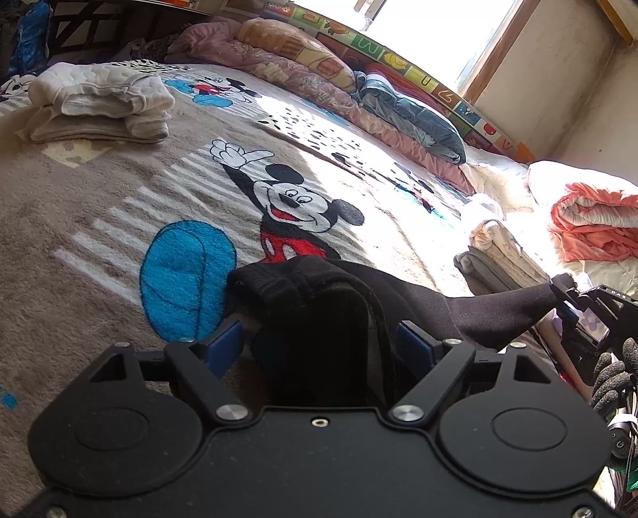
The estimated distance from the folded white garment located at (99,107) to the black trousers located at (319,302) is 0.366 meters.
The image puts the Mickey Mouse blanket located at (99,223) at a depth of 0.194 meters.
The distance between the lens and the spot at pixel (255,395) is 0.167 meters.
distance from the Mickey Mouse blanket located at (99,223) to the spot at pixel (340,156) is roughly 0.534 meters
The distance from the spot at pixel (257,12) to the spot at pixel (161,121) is 1.453 meters.
